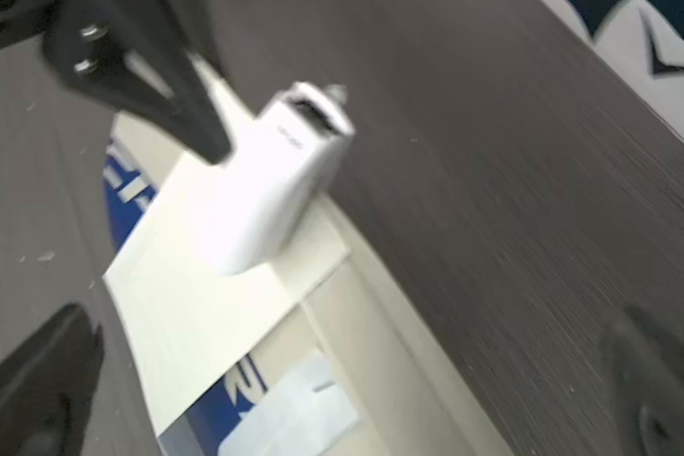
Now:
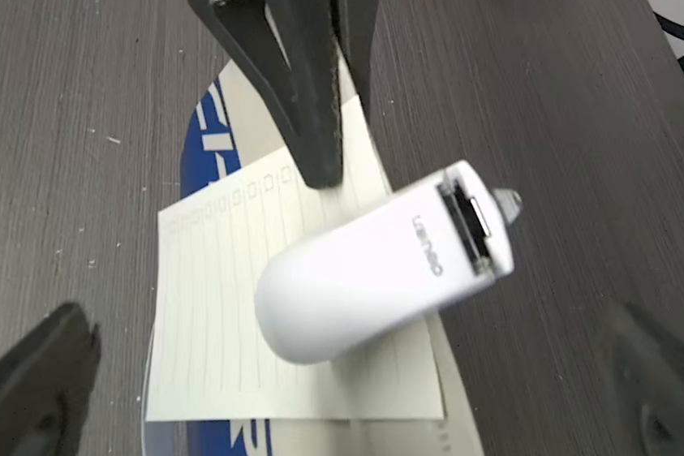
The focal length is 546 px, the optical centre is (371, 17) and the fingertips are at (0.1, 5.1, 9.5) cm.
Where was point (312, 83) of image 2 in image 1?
[185, 87]
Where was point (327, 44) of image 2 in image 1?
[184, 56]
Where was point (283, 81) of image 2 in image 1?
[165, 104]
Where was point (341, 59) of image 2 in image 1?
[199, 61]
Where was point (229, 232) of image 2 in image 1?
[165, 246]
